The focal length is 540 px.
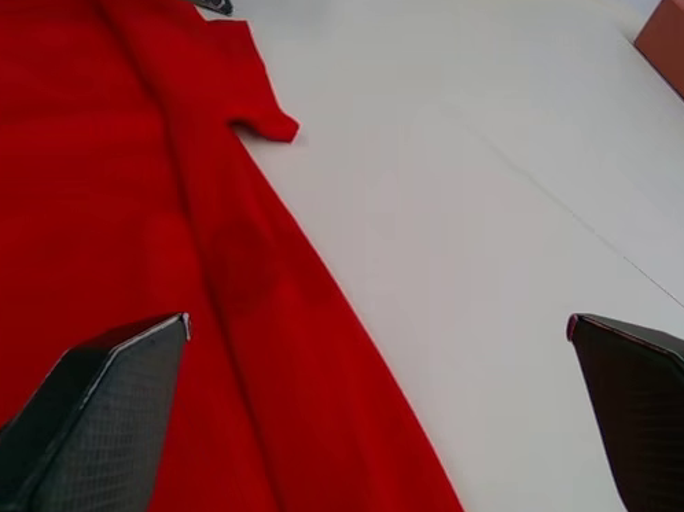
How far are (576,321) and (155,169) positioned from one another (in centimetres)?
20.1

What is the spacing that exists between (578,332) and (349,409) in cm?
10.2

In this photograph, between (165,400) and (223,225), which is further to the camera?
(223,225)

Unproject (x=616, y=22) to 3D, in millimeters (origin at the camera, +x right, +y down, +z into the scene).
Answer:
(274, -234, 535)

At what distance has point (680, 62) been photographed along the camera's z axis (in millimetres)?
465

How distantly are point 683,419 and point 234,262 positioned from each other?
173mm

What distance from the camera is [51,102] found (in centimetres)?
25.9

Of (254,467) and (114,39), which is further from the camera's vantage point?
(114,39)

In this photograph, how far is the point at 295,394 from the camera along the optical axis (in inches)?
7.19

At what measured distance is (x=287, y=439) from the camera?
0.171 metres

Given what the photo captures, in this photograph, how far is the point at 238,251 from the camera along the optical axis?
0.219 metres

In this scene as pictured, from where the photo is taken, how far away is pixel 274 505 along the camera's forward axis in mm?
159

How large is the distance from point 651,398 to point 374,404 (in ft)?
0.399

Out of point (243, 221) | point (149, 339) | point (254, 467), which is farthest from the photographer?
point (243, 221)

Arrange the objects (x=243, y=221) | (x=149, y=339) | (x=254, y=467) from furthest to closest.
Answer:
(x=243, y=221), (x=254, y=467), (x=149, y=339)

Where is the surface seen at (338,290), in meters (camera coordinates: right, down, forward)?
(-0.001, 0.014, 0.216)

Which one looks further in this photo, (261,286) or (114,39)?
(114,39)

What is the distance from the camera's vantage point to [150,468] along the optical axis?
0.266 ft

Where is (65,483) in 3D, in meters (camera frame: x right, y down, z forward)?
(-0.030, 0.025, 0.058)

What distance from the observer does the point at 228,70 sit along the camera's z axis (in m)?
0.307

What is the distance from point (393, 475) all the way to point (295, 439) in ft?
0.109

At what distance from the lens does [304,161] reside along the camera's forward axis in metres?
0.276

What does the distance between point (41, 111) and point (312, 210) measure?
134 millimetres
